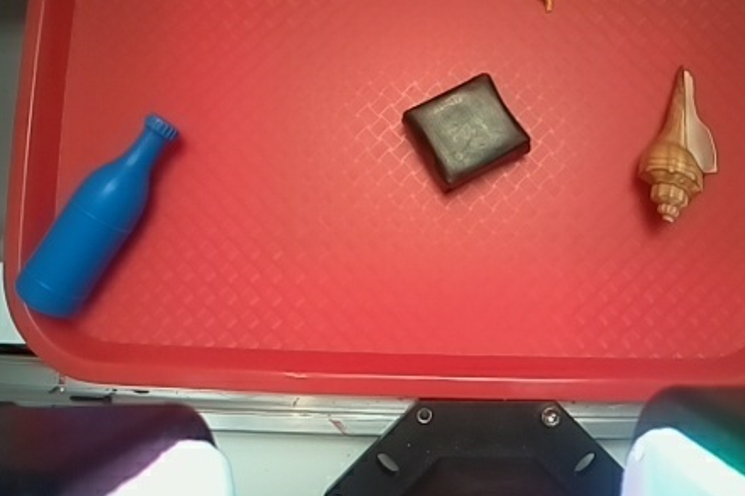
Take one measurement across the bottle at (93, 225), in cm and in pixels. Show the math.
Actual span: about 12.0 cm
Opposite edges: (36, 310), (164, 121)
Apparent span = sqrt((164 - 36)^2 + (310 - 121)^2) = 228 px
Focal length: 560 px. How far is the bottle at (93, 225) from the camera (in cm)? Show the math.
Depth = focal length * actual span / apparent span = 560 * 12.0 / 228 = 29.5 cm
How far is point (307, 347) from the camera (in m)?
0.302
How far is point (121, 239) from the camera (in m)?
0.294
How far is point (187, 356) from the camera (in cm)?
29.6
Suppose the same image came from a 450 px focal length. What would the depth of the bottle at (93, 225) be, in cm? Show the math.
Depth = focal length * actual span / apparent span = 450 * 12.0 / 228 = 23.7 cm
